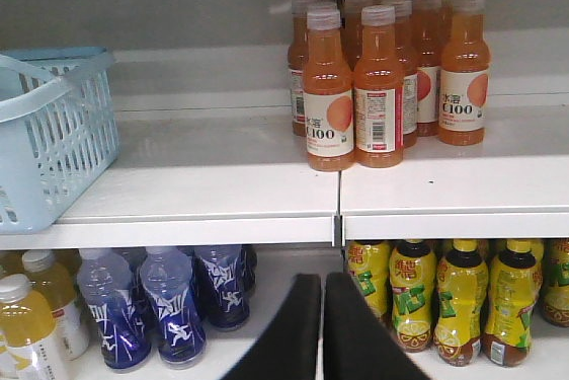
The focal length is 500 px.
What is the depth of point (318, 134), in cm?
63.3
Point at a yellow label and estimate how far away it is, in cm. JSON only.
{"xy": [410, 274], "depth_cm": 69.3}
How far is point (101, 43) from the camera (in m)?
0.83
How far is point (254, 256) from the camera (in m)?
0.95
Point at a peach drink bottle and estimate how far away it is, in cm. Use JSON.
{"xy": [379, 76], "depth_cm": 60.3}
